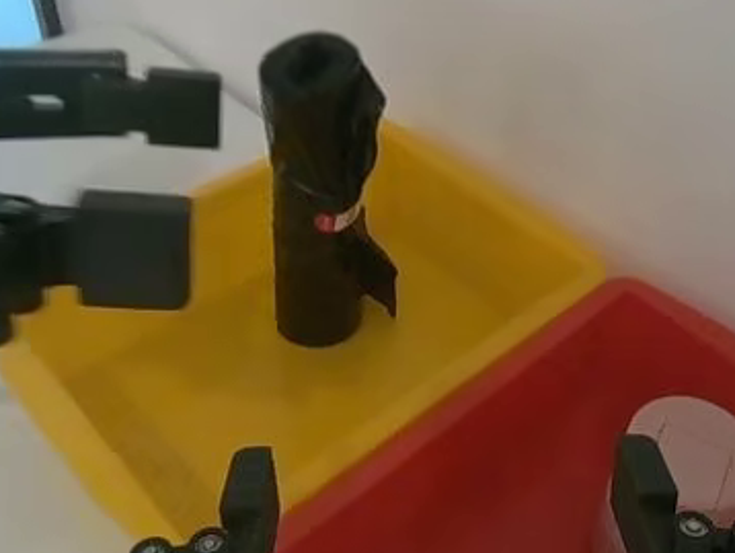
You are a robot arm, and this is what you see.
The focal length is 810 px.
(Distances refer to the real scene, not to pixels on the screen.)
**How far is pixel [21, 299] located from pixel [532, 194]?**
Approximately 34.2 centimeters

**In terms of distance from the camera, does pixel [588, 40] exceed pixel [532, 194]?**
No

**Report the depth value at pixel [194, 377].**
Approximately 41.9 centimeters

